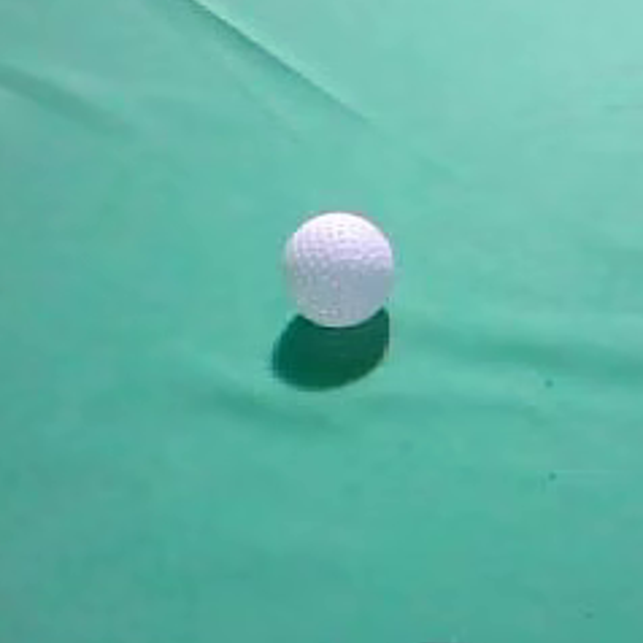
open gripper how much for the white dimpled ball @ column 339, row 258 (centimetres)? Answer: My estimate is 3.6 centimetres.
